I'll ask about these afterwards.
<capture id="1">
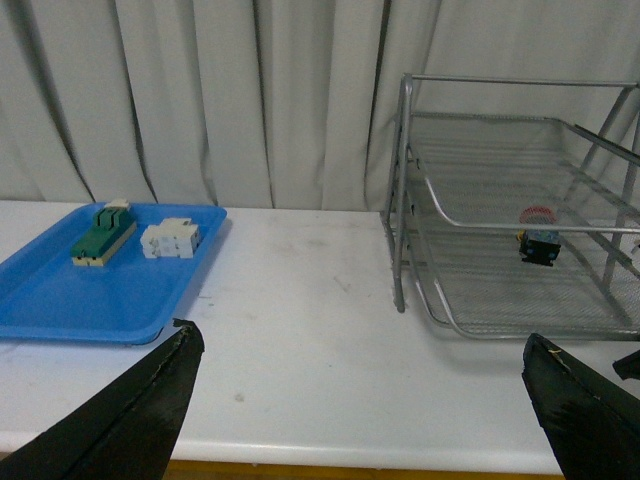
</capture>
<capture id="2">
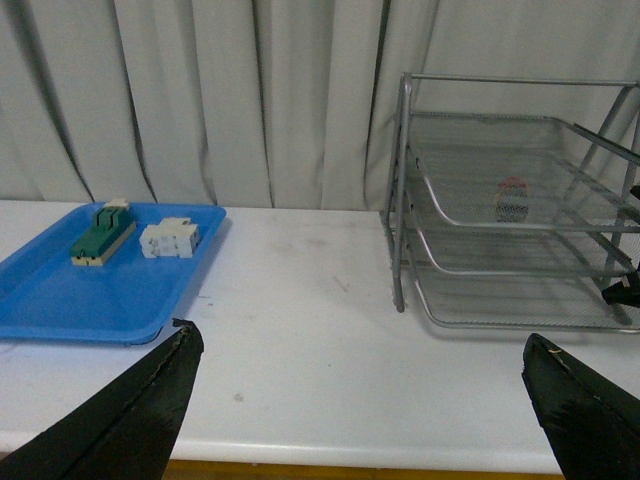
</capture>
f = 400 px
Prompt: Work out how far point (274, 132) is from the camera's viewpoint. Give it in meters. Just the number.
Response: 0.652

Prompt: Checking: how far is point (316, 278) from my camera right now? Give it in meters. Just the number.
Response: 0.563

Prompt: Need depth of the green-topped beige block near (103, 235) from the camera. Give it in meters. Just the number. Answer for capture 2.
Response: 0.597

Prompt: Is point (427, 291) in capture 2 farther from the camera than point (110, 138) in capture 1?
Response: nope

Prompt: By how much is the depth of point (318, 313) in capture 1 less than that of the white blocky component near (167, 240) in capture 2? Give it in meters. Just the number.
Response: 0.084

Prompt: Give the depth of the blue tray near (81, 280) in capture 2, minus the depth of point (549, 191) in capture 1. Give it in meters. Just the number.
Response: -0.147

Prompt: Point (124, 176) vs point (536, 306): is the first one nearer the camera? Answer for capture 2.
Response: nope

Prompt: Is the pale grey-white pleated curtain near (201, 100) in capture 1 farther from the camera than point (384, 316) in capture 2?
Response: yep

